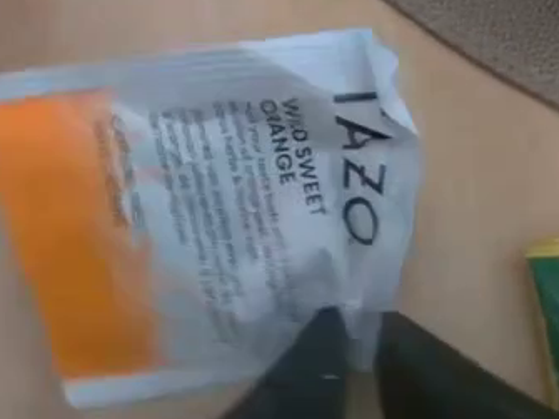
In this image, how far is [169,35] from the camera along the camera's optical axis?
0.344ft

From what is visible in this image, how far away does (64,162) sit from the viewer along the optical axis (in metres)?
0.101

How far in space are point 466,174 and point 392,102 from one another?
0.060 ft

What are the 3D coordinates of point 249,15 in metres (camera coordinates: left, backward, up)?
(0.005, -0.105, 0.036)

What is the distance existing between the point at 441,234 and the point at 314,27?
4.5cm

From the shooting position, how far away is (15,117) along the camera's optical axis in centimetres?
10.3

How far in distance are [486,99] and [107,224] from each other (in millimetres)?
72

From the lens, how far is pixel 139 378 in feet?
0.310

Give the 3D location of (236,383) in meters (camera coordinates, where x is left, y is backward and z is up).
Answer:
(0.008, -0.095, -0.031)

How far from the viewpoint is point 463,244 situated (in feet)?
0.302

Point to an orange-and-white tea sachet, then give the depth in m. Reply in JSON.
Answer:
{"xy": [186, 204], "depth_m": 0.098}

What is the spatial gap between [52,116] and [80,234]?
0.023 meters

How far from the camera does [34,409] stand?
3.63 inches

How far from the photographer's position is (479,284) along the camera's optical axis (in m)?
0.090

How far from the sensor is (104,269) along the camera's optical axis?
9.7 centimetres
